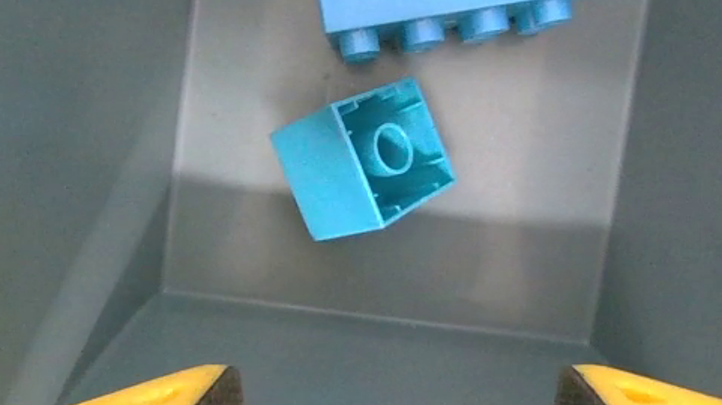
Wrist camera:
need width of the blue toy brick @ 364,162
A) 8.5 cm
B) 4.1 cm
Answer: B) 4.1 cm
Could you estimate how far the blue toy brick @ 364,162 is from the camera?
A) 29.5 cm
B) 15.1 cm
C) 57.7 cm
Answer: B) 15.1 cm
